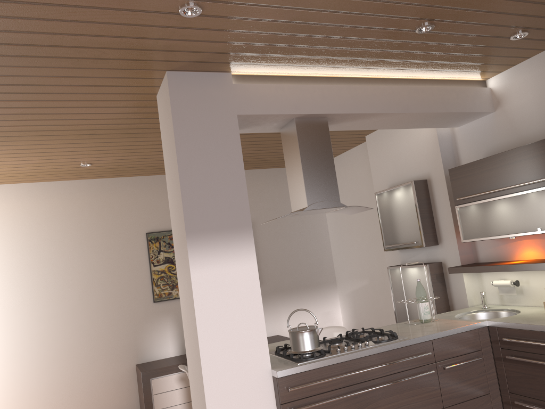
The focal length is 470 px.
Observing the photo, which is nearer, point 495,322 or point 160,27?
point 160,27

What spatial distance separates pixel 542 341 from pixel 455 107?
1.74 m

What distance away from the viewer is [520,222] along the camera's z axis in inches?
128

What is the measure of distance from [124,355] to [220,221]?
10.3 feet

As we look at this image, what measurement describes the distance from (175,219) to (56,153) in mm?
1867

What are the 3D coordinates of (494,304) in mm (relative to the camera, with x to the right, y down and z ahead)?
(1830, 828, 3896)

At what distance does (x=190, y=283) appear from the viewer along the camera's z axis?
8.73 ft

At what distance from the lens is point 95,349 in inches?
199

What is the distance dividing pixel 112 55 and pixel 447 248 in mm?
3109

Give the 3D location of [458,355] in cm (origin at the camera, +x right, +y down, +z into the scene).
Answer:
(123, 100, 313)

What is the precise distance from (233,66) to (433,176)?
2.23 m

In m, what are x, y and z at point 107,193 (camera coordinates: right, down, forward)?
(-1.88, -0.12, 5.36)

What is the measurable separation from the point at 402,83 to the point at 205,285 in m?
2.05

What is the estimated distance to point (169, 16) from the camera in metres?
2.18

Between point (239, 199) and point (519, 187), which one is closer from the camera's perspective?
point (239, 199)

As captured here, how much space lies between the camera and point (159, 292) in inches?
212

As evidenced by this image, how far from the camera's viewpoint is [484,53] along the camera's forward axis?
320cm

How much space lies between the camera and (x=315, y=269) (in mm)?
6181

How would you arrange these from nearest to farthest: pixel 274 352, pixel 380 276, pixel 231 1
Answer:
pixel 231 1 → pixel 274 352 → pixel 380 276

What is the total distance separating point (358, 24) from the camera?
2528mm

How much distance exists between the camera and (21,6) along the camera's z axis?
195 centimetres

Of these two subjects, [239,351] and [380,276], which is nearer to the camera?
[239,351]

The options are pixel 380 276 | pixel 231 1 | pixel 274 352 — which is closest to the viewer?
pixel 231 1
